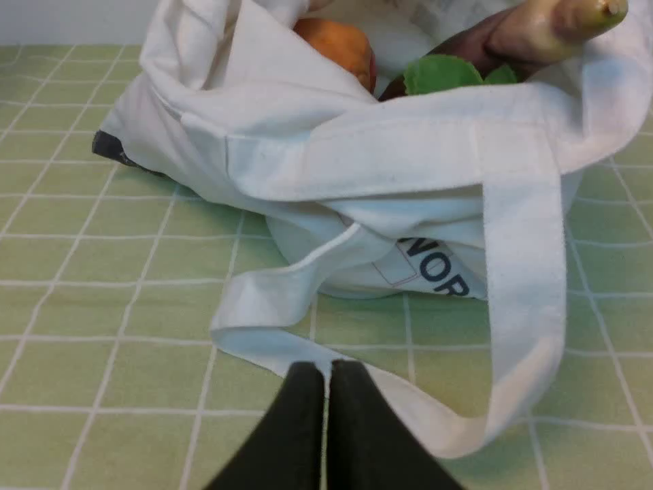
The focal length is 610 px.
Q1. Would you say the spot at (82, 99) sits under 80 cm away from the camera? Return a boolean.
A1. True

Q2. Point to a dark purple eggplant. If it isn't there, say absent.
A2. (467, 47)

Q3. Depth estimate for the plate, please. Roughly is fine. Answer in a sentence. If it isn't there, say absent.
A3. absent

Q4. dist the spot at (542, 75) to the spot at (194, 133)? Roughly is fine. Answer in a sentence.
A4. The estimated distance from the spot at (194, 133) to the spot at (542, 75) is 13 cm.

